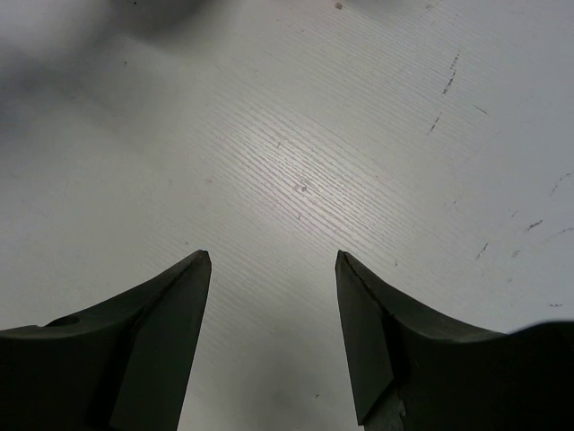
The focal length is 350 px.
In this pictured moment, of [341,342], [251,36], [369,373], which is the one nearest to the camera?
[369,373]

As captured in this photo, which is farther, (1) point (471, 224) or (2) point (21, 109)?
(2) point (21, 109)

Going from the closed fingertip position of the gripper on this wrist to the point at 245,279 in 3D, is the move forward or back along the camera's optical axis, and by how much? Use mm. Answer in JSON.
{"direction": "forward", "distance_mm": 122}

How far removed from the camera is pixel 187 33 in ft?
0.974

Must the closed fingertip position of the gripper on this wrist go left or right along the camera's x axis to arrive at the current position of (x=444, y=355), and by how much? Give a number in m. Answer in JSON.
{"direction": "right", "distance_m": 0.029}

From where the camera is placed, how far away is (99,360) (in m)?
0.064

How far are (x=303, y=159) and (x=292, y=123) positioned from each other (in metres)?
0.031

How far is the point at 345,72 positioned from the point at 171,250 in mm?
201

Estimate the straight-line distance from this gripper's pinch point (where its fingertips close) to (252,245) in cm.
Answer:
12.7

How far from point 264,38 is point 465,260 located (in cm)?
24.1

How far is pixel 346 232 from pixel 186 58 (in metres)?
0.197

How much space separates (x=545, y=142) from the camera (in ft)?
0.882

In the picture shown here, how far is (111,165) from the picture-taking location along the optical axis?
0.288 metres

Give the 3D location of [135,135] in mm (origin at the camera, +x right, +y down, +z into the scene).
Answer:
(-126, -71, 290)

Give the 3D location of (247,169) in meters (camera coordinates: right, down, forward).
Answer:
(-0.032, -0.041, 0.281)

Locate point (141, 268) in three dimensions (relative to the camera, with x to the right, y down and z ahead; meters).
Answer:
(-0.116, 0.038, 0.278)

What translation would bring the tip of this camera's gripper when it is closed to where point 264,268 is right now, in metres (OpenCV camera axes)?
(-0.012, 0.020, 0.122)

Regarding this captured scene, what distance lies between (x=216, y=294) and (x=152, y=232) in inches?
2.86

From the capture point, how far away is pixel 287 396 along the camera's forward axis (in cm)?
26.1

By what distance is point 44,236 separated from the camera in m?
0.286

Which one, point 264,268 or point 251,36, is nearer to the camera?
point 264,268

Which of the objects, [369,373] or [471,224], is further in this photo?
[471,224]

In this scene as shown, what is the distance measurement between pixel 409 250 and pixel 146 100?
0.246 m

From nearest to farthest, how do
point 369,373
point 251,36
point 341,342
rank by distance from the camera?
1. point 369,373
2. point 341,342
3. point 251,36

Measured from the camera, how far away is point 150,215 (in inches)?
11.10

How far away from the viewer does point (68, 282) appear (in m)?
0.280

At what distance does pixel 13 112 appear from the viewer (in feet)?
0.982
